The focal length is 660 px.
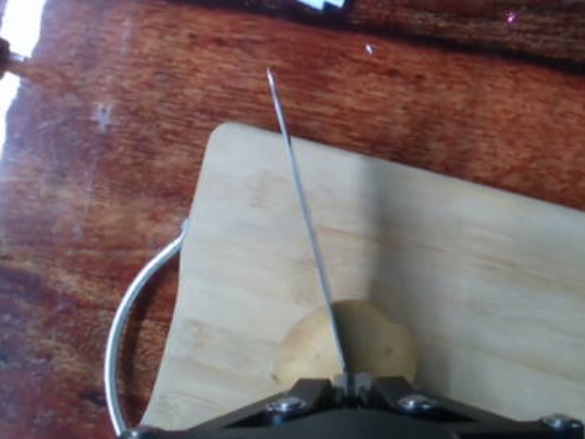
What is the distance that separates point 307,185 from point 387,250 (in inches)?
1.98

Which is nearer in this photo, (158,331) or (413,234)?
(413,234)

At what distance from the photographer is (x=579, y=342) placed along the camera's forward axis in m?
0.305

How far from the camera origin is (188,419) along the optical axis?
1.093ft

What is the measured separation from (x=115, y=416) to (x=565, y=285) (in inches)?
9.17

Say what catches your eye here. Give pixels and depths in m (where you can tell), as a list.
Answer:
- small potato (347,344)
- blade (308,223): 0.317 m

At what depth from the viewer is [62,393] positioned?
35.9 centimetres

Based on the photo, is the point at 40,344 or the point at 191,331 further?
the point at 40,344

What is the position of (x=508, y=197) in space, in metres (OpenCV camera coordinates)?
(0.104, -0.011, 0.310)

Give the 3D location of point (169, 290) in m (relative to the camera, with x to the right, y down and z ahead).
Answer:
(-0.062, 0.037, 0.349)

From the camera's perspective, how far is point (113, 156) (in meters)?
0.353

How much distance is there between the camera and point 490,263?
1.019ft

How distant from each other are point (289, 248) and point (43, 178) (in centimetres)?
13.6

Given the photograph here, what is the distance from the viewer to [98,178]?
0.354 meters

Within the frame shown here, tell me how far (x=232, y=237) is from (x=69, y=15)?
145 millimetres

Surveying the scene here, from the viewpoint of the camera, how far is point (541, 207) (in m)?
0.307

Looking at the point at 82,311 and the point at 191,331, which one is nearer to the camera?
the point at 191,331

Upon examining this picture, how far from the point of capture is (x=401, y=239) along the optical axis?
316 mm
